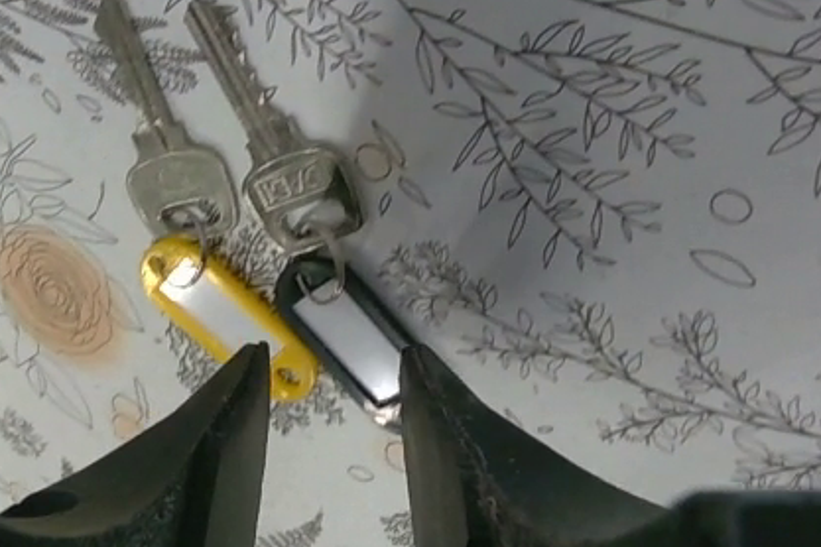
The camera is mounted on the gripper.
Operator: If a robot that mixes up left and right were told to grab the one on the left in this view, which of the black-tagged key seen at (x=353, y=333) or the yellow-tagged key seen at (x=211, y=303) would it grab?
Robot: The black-tagged key
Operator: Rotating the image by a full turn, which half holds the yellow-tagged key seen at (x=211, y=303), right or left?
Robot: Left
